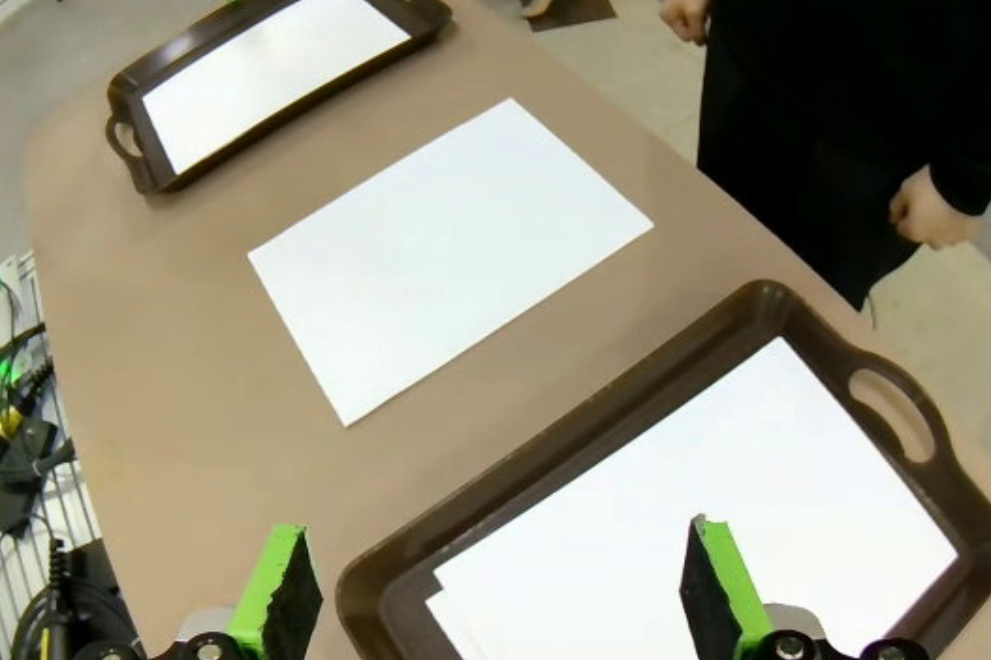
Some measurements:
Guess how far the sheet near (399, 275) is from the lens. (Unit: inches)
Close to 22.0 inches.
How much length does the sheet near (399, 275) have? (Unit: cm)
It's 29.2 centimeters long.
